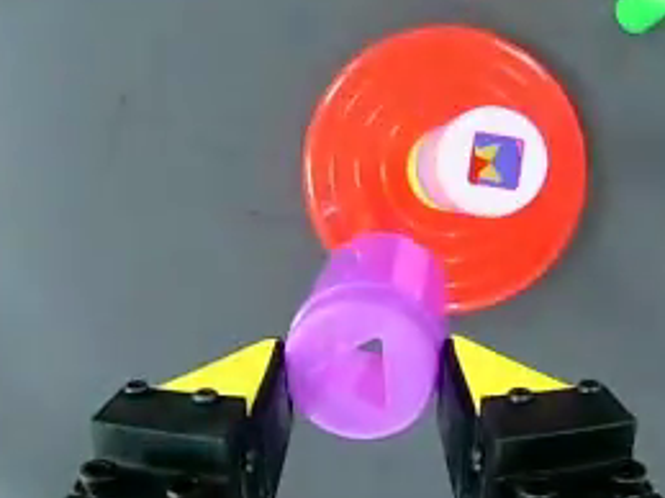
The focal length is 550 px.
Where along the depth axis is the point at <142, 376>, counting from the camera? 37.5 centimetres
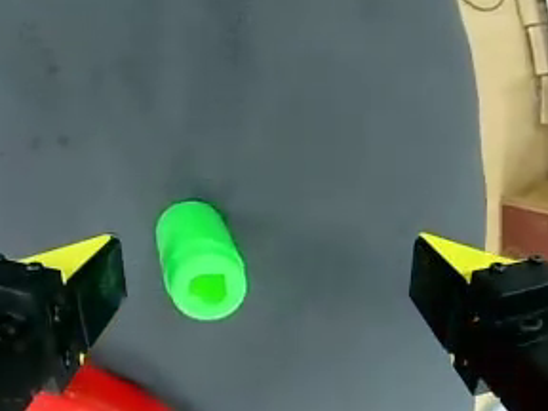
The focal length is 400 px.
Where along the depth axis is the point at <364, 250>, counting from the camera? 18.2 centimetres
